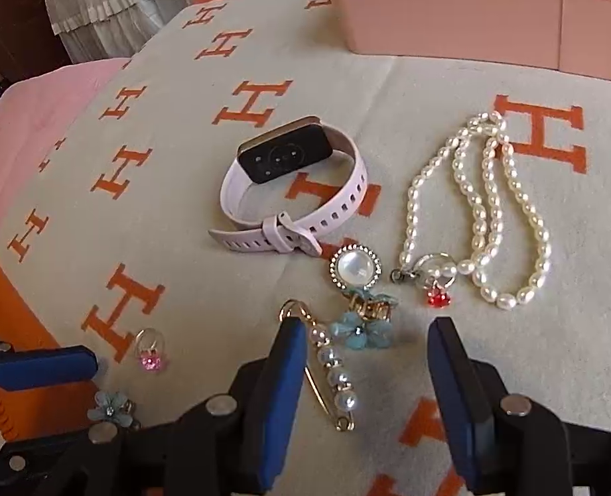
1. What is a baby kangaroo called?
A baby kangaroo is called a joey.
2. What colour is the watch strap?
Pale lilac
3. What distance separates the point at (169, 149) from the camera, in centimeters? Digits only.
25.6
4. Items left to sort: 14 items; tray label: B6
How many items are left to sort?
There are 14 items left to sort.
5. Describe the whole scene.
Several pieces of jewellery and a smartwatch are spread out on a light cloth patterned with orange letter Hs. A pearl necklace lies on the right, with rings, a pearl-beaded safety pin and blue flower ornaments nearby. Dark gripper jaws with blue pads reach in from the bottom, and a pink box-like object stands at the back.
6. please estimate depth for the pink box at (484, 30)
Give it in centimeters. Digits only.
17.8
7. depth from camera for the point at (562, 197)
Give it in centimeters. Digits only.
13.7
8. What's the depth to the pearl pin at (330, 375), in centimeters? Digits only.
13.5
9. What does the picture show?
A gripper is held over jewellery and a smartwatch laid out on a patterned cloth.
